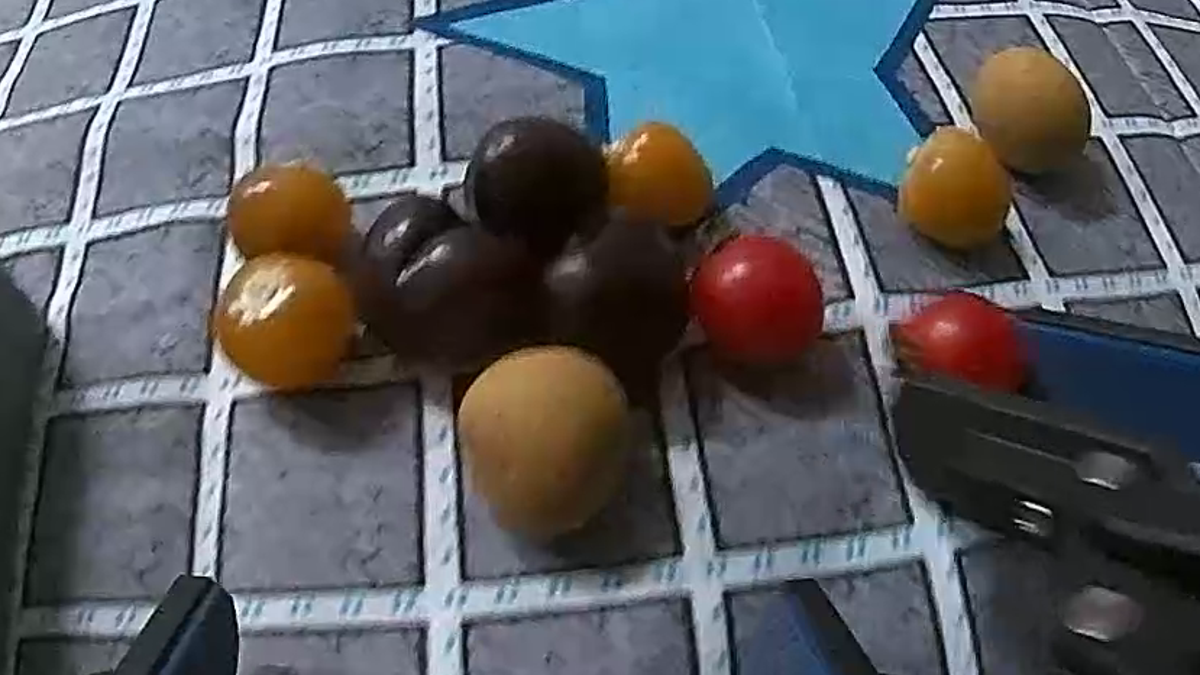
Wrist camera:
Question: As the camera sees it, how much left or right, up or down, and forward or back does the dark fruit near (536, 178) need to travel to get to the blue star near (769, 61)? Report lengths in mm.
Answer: Right by 54 millimeters, up by 36 millimeters, forward by 40 millimeters.

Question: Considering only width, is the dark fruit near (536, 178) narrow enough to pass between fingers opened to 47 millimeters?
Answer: Yes.

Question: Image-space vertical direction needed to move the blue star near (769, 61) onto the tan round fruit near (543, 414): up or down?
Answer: Down.

